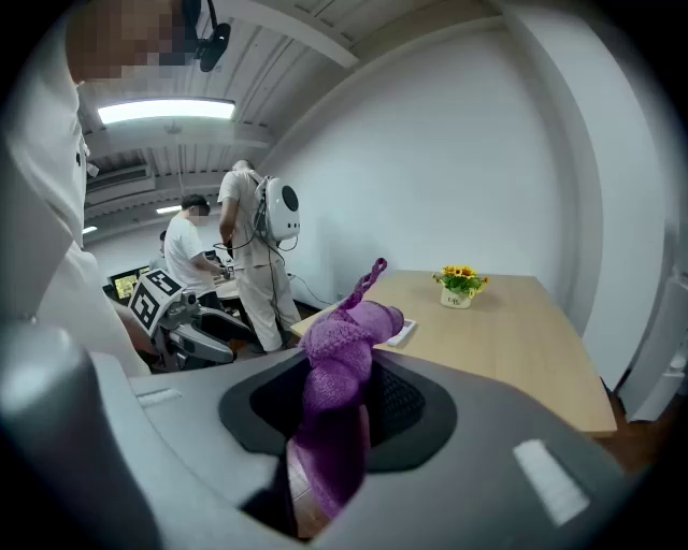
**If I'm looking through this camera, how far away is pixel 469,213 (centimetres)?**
82.0

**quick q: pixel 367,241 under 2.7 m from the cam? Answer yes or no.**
Yes.

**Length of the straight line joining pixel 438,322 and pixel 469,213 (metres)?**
0.772

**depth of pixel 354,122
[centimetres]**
114.6

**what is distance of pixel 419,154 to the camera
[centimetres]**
91.3

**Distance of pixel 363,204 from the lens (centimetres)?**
134.0

